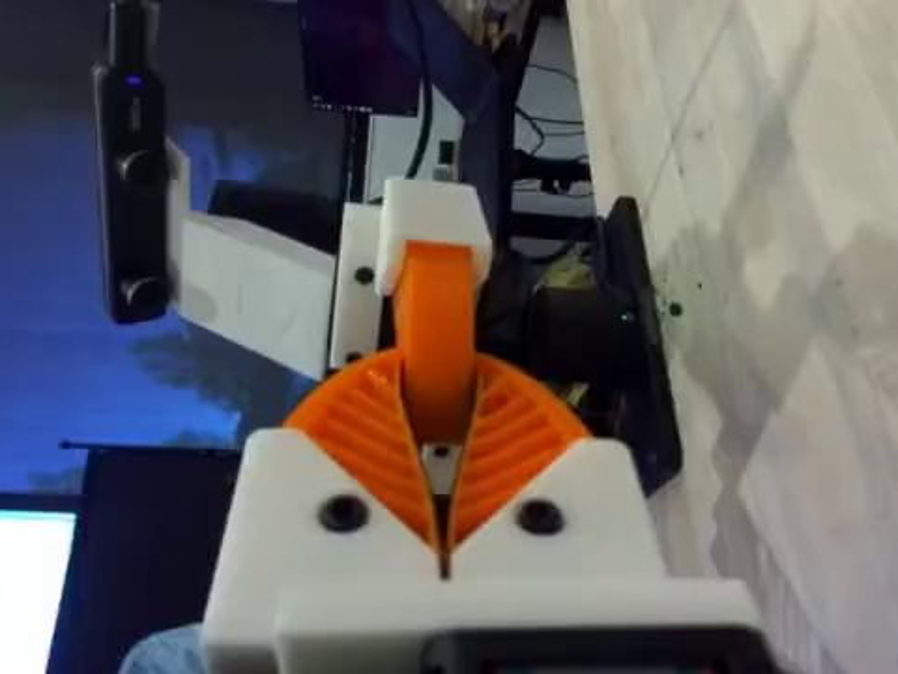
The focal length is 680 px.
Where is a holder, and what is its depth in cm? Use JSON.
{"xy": [427, 214], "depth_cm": 21.1}
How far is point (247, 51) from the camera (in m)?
3.243
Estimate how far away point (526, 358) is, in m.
0.424
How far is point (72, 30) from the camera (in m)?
3.162
